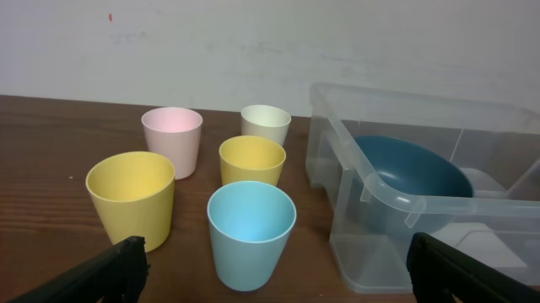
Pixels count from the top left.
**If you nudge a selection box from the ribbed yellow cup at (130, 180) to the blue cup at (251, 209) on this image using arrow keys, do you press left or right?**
right

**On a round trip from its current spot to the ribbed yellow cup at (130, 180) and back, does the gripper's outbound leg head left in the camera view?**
yes

